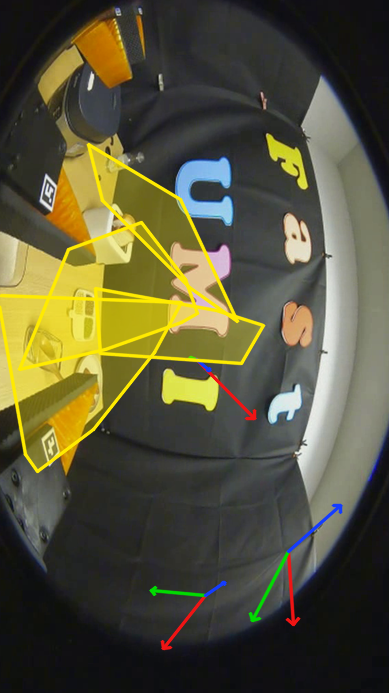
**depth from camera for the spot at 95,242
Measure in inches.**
17.2

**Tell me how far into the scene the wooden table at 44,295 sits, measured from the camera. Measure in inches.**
13.5

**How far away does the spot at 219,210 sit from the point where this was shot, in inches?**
26.3

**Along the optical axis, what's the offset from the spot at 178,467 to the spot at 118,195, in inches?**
-7.6

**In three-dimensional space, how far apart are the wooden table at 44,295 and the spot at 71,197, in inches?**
16.3

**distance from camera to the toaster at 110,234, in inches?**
17.0

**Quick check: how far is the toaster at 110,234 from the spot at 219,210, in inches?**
19.5

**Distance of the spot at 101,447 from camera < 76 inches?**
Yes.

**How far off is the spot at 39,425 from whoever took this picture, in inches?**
2.3

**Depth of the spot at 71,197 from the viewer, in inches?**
2.9

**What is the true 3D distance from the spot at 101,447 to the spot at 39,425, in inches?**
39.2

